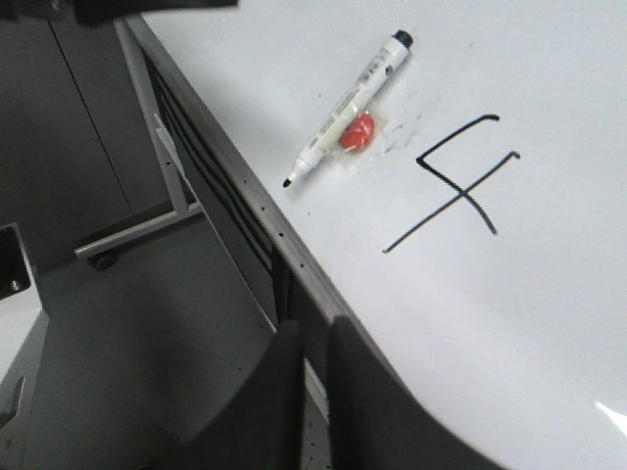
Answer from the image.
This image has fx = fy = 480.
At what distance from the camera does point column 144, row 197 appear? [feet]

The camera depth at point column 144, row 197 is 4.3 feet.

Camera distance of point column 215, row 296? [feet]

The z-distance from the camera to point column 215, row 296 is 4.3 feet.

does the camera sit more than 0.5 feet from point column 458, row 373
Reply YES or NO.

YES

